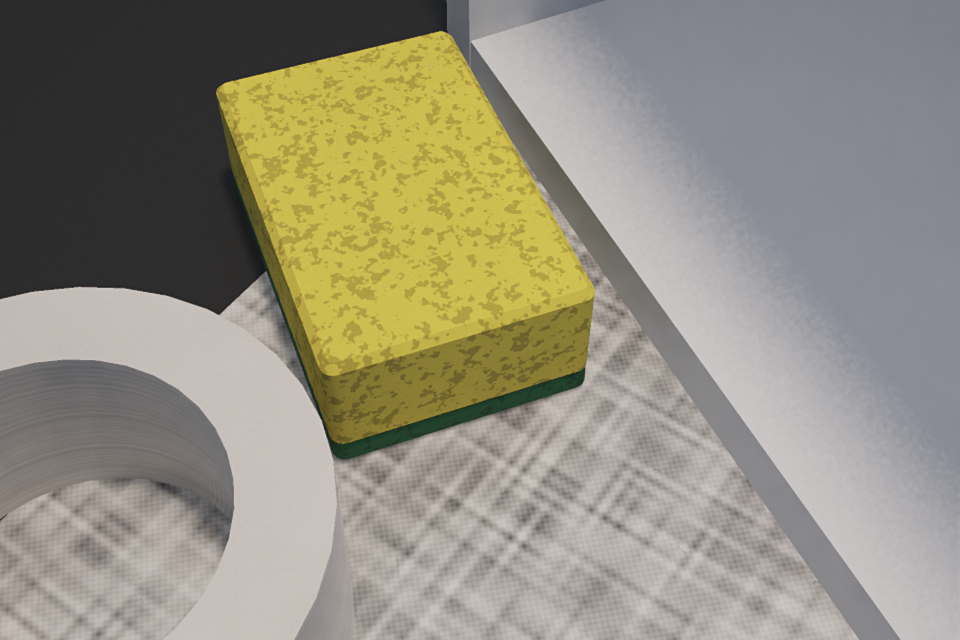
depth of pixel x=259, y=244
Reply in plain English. About 349 mm.
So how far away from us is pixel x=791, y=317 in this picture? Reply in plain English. Looks like 320 mm.
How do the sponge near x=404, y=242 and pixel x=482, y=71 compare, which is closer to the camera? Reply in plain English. The sponge near x=404, y=242 is nearer the lens.
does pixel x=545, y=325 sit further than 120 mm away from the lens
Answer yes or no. yes
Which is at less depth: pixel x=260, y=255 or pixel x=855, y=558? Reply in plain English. Pixel x=855, y=558 is nearer the lens.
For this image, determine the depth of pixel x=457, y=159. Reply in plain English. 324 mm or so.
